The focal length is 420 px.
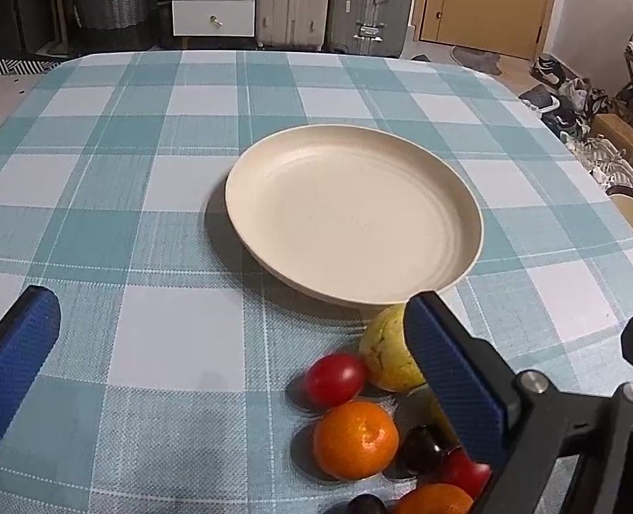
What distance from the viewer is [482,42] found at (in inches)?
83.04

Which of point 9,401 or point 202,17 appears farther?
point 202,17

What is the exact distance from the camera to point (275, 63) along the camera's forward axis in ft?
1.706

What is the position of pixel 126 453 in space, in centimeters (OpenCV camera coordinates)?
(-9.0, 10.8, 18.3)

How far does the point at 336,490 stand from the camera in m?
0.191

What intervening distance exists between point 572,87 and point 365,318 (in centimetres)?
207.1

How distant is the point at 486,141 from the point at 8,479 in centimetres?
52.6

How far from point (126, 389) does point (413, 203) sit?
0.260 meters

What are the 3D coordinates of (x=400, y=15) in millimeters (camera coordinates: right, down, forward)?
(392, -963, 1488)

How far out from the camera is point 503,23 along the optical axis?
202.1 cm

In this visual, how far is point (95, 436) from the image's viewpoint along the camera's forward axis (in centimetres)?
18.4

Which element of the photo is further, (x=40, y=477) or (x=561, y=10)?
(x=561, y=10)

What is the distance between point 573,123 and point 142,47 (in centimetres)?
190.1

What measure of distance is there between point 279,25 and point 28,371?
1705 mm

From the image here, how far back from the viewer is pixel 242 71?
1.612ft

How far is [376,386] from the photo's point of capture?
0.768 ft

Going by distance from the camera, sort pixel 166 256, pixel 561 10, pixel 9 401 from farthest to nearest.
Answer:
pixel 561 10 → pixel 166 256 → pixel 9 401

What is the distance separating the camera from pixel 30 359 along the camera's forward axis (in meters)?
0.084

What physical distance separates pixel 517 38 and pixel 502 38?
0.396 ft

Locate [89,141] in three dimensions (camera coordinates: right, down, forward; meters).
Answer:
(-0.220, -0.108, 0.349)

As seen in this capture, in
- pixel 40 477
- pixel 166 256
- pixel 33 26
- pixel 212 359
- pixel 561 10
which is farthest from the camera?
pixel 561 10

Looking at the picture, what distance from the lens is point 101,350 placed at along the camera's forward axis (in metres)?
0.219

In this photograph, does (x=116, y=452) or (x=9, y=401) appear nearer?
(x=9, y=401)
